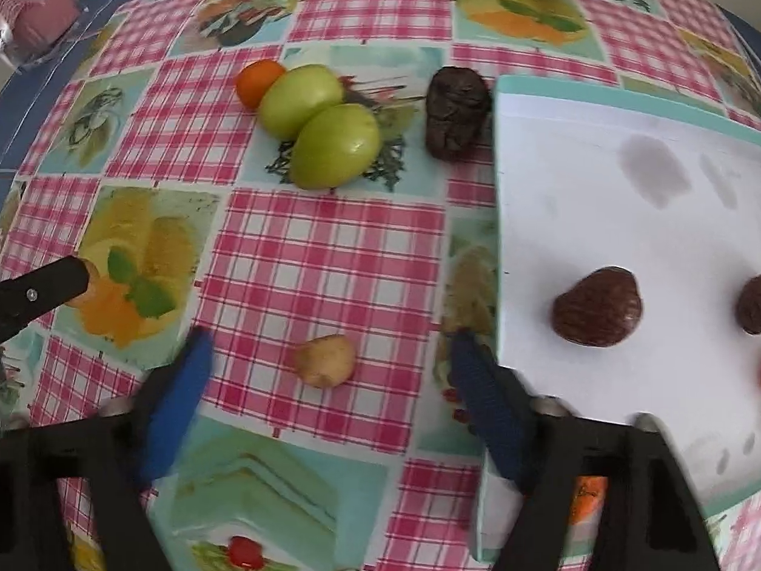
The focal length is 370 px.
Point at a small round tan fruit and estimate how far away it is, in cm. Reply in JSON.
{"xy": [324, 363], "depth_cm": 14.7}
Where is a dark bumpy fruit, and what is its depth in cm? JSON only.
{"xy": [601, 310], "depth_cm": 12.1}
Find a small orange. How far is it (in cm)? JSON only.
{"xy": [254, 81], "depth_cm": 21.3}
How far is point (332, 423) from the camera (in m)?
0.155
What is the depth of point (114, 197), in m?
0.238
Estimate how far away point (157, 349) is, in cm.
18.6
